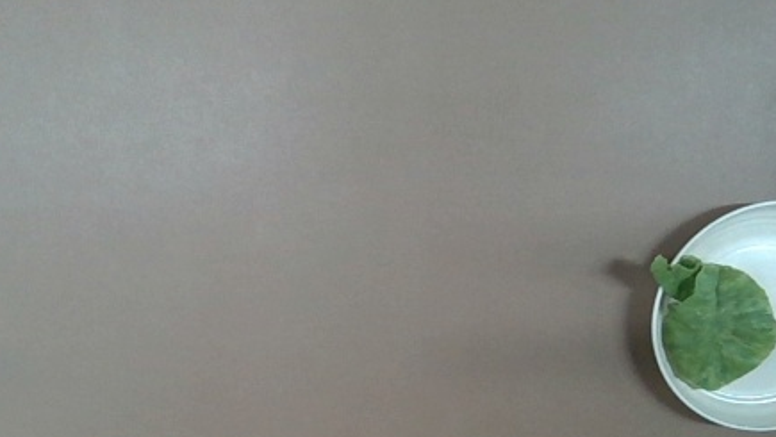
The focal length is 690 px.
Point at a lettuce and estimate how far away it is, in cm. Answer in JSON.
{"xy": [716, 321], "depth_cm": 57.5}
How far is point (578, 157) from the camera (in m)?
0.581
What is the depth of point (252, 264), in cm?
61.4
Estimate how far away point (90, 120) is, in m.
0.598
